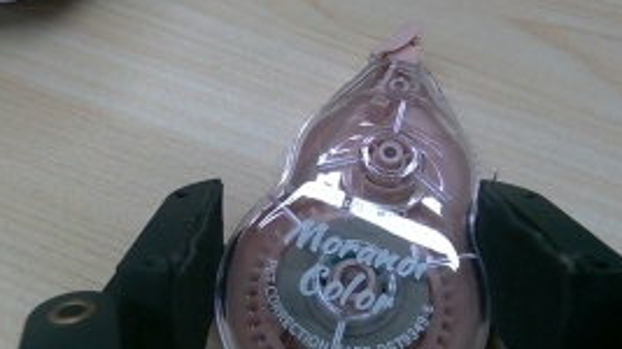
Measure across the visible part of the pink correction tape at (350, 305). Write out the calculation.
True size ≈ 4.2 cm
Opposite edges: (230, 245), (467, 226)
Size in the image = √((467 - 230)² + (245 - 226)²) = 238 px
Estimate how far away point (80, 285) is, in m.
0.110
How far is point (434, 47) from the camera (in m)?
0.141
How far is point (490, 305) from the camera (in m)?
0.085
